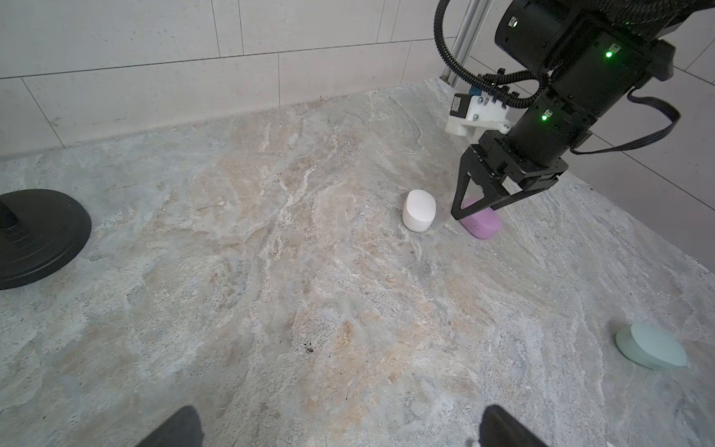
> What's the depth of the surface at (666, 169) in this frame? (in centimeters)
54.3 centimeters
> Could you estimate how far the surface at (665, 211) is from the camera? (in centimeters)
55.6 centimeters
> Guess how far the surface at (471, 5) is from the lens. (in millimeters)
695 millimeters
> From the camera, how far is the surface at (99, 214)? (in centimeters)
32.1 centimeters
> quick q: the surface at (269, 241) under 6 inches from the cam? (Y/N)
N
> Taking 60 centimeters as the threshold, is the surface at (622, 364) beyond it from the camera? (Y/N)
N
